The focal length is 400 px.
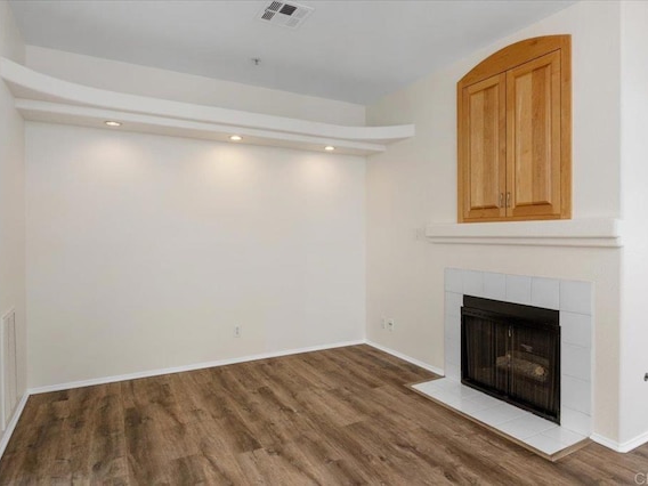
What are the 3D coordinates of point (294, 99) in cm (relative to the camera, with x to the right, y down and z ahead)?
(-32, -158, 446)

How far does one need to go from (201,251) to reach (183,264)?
21 centimetres

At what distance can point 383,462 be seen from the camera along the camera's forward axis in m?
2.38

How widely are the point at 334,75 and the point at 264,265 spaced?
6.73ft

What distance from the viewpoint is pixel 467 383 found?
346 centimetres

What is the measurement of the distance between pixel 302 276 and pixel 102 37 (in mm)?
2853

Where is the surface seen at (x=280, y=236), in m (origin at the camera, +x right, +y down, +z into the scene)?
(-0.48, -0.07, 4.42)

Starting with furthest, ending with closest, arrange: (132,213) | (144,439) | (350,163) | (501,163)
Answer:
(350,163)
(132,213)
(501,163)
(144,439)

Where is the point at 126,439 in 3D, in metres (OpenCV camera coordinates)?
(-1.29, 1.28, 2.64)

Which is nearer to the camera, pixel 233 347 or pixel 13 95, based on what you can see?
pixel 13 95

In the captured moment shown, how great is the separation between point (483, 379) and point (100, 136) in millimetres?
3888

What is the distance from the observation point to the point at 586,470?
226 cm

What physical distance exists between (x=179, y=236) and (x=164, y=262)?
0.28 meters

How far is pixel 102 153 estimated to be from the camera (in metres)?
3.58

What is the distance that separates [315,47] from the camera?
3351 millimetres

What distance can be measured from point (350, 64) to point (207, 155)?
1.63 metres

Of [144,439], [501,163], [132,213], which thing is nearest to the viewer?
[144,439]

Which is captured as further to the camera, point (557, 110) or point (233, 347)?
point (233, 347)

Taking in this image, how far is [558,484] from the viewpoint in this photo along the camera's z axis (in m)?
2.15

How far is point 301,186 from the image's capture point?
452cm

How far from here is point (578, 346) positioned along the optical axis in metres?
2.66

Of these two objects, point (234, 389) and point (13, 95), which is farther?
point (234, 389)

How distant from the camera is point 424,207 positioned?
3.98 m
